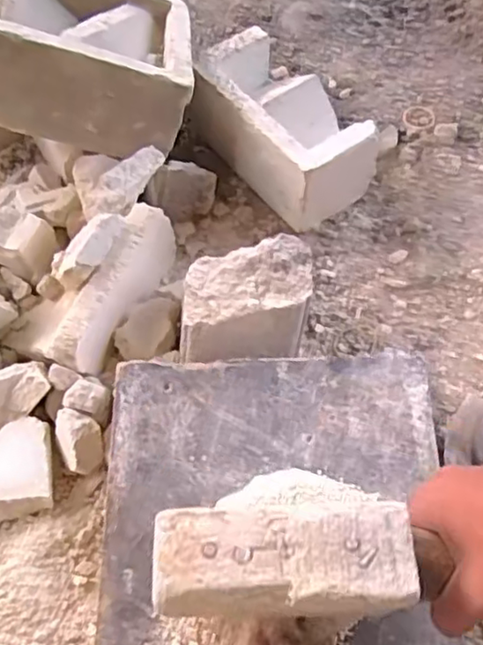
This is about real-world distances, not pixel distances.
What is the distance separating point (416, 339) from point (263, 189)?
22.5 centimetres

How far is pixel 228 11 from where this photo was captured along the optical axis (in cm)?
80.8

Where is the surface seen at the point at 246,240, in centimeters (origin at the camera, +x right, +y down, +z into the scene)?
(0.5, -8.7, 67.9)

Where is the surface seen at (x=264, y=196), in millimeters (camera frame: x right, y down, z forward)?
(25, -137, 689)

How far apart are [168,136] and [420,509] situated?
0.431m

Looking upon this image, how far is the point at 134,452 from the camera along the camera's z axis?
48.2 cm

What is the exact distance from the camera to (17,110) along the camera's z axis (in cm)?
59.1

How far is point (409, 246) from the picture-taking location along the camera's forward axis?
66.8 cm

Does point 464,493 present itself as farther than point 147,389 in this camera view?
No

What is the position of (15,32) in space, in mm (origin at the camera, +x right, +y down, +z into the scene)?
(-193, -248, 537)

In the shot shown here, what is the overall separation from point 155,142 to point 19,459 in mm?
331

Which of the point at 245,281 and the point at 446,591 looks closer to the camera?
the point at 446,591

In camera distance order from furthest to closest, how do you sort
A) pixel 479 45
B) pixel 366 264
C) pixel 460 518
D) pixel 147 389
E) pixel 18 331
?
pixel 479 45 → pixel 366 264 → pixel 18 331 → pixel 147 389 → pixel 460 518

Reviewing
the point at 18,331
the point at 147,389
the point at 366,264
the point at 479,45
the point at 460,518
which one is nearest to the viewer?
the point at 460,518

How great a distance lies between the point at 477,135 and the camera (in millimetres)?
718

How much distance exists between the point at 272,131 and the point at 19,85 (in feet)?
0.777

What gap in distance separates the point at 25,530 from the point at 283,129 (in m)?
0.421

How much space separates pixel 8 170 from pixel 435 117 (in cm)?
49.7

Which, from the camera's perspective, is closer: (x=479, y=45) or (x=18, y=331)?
(x=18, y=331)

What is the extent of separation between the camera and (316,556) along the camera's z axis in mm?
338

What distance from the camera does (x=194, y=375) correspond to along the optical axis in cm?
50.5

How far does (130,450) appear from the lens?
483 mm

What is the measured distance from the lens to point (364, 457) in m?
0.478
